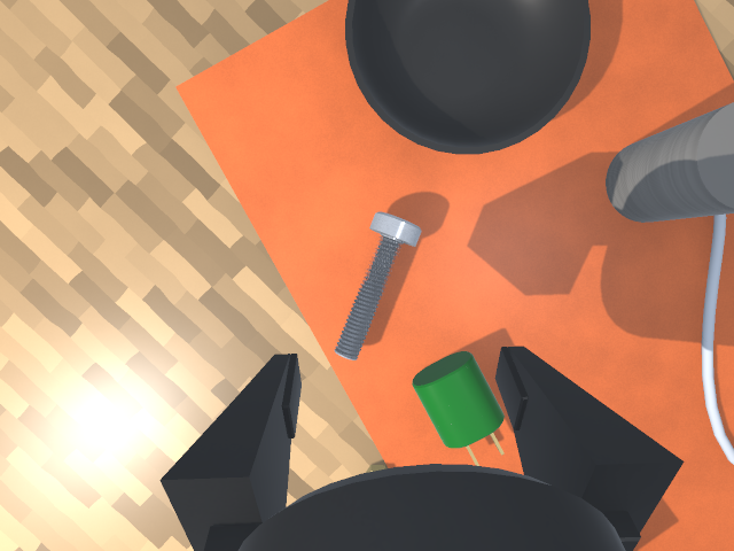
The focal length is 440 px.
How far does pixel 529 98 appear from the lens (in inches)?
7.92

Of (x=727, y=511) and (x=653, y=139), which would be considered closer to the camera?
(x=653, y=139)

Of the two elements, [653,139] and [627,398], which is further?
[627,398]

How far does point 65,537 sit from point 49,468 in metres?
0.036

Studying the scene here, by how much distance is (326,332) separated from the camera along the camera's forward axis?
217 millimetres

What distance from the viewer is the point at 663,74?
21.1 cm

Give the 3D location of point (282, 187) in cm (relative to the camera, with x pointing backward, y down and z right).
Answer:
(-21.4, -4.2, -4.1)

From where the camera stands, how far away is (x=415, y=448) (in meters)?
0.220

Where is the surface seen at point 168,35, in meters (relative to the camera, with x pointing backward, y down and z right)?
(-0.211, -0.115, -0.095)

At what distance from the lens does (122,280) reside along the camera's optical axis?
0.218 m

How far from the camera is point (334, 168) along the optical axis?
21.3 centimetres

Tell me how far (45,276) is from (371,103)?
17.8 centimetres

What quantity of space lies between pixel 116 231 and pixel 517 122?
0.644ft

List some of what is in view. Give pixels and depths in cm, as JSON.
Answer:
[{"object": "plug", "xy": [459, 401], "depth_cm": 19.2}, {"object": "bowl", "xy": [467, 67], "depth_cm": 20.7}, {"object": "cylinder", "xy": [677, 171], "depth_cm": 16.5}, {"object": "bolt", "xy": [376, 277], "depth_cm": 20.1}]

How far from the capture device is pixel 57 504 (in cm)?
22.3

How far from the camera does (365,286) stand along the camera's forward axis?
202mm

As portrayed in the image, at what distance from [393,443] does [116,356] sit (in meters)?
0.144
